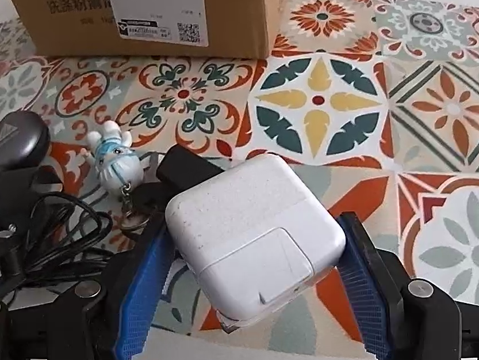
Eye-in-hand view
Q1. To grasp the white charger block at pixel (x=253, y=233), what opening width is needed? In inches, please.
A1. approx. 1.7 inches

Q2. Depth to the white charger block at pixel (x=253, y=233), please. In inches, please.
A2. approx. 3.8 inches

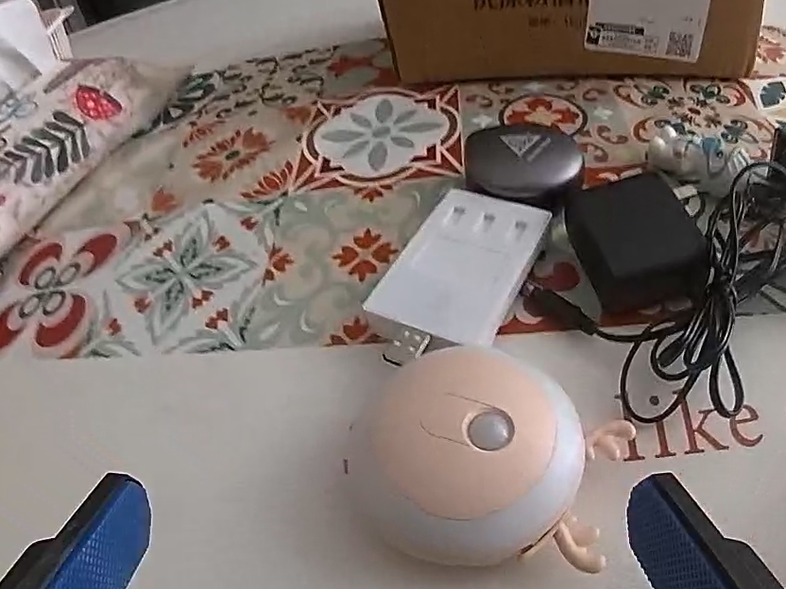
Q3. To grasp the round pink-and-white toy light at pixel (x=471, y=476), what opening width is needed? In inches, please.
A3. approx. 2.8 inches

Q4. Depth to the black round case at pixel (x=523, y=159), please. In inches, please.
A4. approx. 9.5 inches

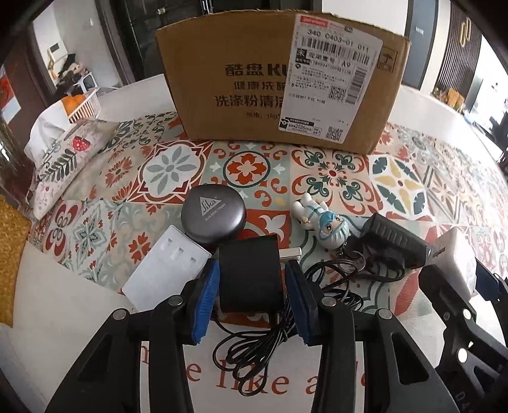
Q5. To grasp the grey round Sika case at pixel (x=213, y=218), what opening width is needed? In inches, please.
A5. approx. 2.1 inches

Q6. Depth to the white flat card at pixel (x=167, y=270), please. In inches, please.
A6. approx. 5.4 inches

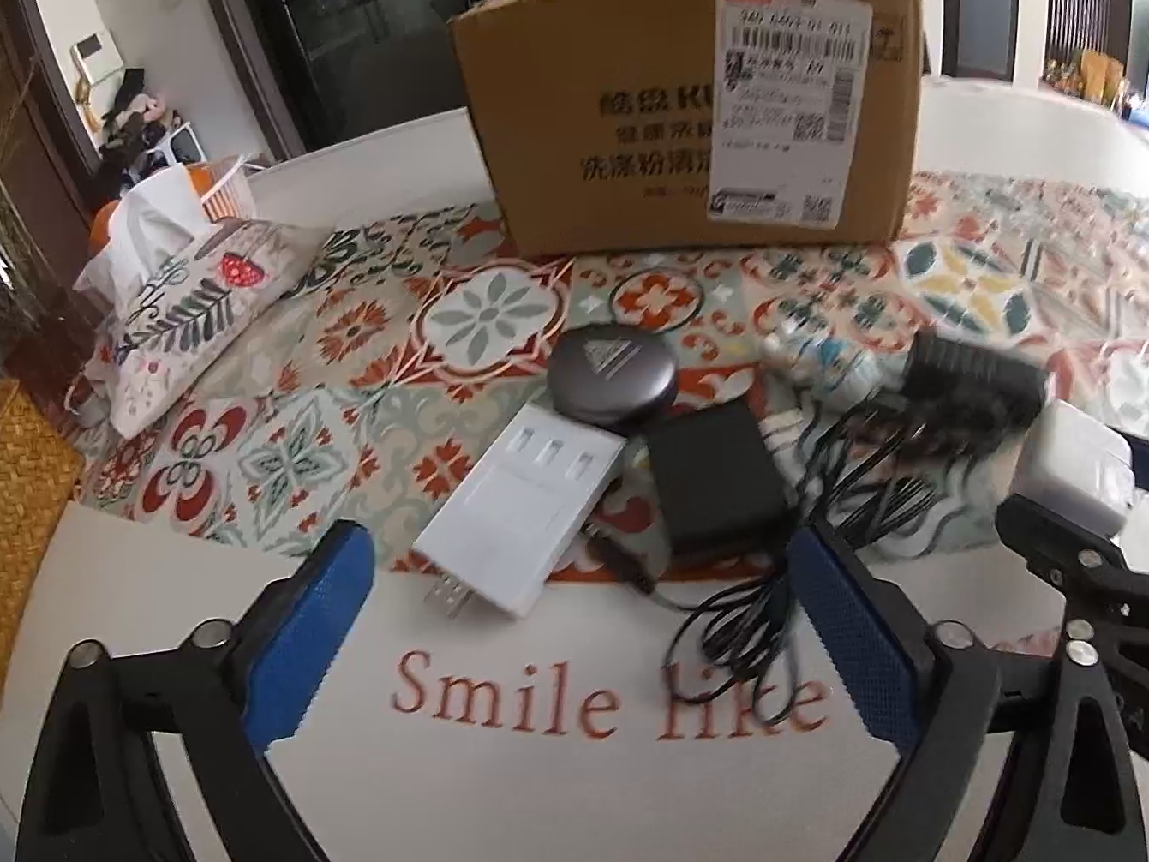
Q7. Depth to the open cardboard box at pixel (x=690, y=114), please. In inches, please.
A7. approx. 9.1 inches

